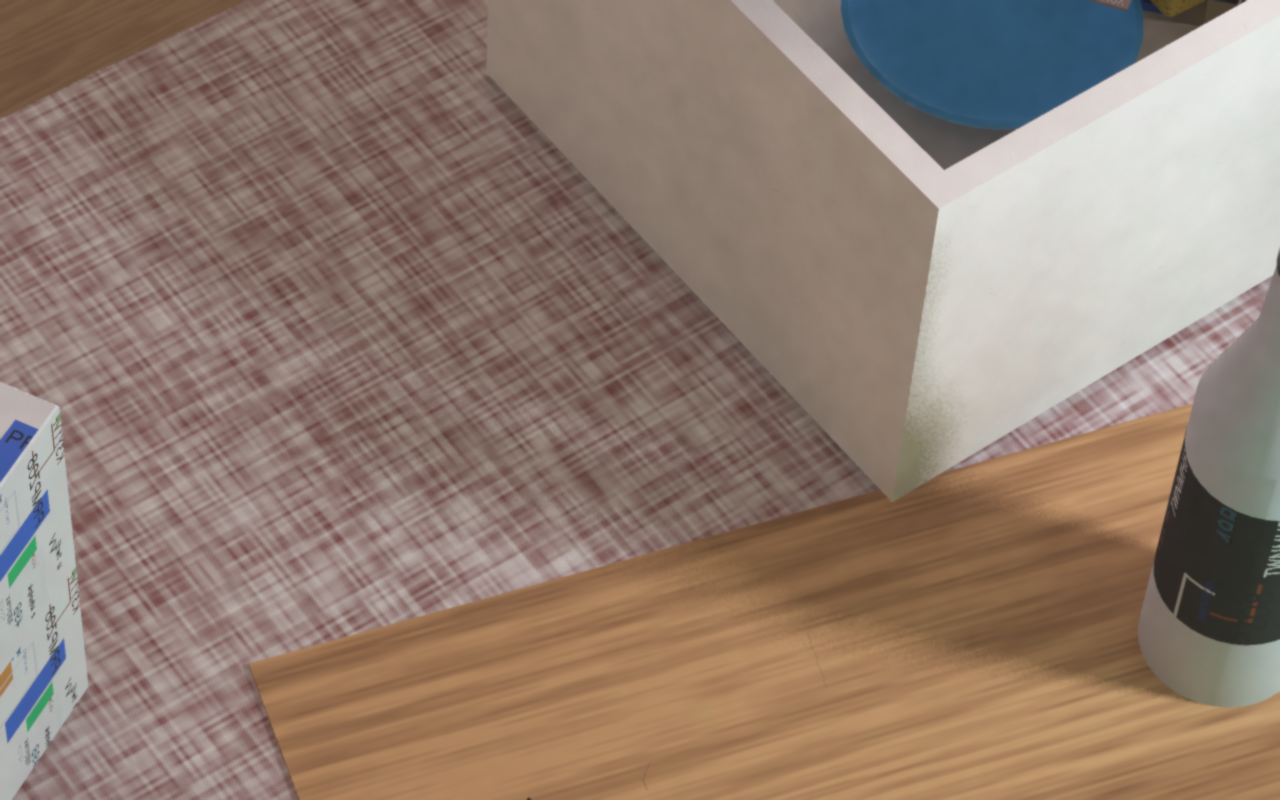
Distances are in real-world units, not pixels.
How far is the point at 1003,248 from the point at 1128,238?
77 mm

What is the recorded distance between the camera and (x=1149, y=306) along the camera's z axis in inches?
62.67

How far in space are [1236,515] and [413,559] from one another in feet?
1.011

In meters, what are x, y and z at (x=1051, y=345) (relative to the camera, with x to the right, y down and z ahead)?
(0.153, -0.020, 1.561)

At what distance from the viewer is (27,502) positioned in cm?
137.8

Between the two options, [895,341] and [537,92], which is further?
[537,92]

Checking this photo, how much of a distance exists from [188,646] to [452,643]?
9.5 cm

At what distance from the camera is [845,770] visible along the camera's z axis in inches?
58.84

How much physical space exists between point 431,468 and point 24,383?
6.23 inches

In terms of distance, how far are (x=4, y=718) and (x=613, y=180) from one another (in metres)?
0.348

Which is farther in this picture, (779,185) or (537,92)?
(537,92)

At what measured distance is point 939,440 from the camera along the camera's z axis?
5.108 ft

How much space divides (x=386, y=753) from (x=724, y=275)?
0.774 ft

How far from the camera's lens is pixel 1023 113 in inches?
65.99

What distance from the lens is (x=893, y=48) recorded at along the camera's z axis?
1.695 m

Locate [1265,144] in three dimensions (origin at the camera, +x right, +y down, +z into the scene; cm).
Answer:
(23.2, -9.5, 155.9)

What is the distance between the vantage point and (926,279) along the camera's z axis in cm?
146.4

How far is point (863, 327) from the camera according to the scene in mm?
1520

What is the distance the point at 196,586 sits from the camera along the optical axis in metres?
1.532

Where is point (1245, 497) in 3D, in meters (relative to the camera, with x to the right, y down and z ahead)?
(0.205, 0.033, 1.422)
